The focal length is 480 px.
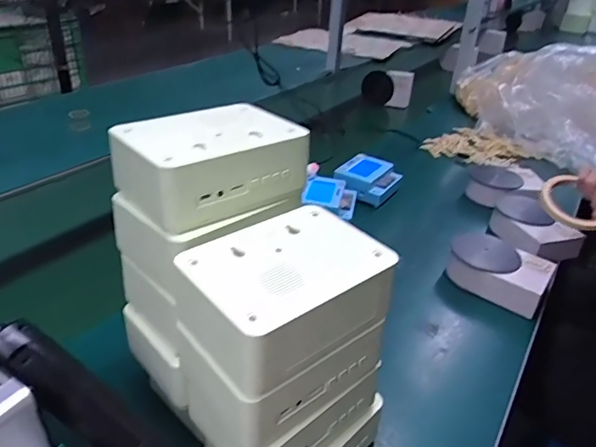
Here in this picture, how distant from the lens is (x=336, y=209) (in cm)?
76.9

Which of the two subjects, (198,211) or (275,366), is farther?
(198,211)

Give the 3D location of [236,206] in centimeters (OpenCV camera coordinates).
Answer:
(-4.8, -1.3, 38.0)

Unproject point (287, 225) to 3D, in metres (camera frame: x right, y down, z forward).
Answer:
(-0.009, 0.002, 0.387)

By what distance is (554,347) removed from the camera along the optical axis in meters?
0.82

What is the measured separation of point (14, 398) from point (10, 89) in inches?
71.19

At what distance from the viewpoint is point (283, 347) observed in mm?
320

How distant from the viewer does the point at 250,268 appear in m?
0.34

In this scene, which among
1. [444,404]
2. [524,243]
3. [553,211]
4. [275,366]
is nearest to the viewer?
[275,366]

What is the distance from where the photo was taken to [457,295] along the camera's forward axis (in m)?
0.69

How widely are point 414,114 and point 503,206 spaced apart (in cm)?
66.0

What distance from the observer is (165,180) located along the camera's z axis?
0.34 metres

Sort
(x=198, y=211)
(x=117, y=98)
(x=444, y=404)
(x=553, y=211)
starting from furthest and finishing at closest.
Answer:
1. (x=117, y=98)
2. (x=553, y=211)
3. (x=444, y=404)
4. (x=198, y=211)

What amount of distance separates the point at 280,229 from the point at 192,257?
7.5 cm

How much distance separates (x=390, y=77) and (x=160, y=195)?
1140mm

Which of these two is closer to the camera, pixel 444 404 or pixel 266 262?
pixel 266 262

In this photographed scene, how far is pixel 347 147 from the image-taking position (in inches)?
44.98

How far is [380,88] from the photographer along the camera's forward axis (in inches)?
53.06

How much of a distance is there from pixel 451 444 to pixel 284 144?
0.34m

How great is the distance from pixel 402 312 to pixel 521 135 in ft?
2.49

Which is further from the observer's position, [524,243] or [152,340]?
[524,243]

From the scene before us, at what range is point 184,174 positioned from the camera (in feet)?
1.13

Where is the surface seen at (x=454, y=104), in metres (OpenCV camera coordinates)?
(0.465, -0.354, 1.433)
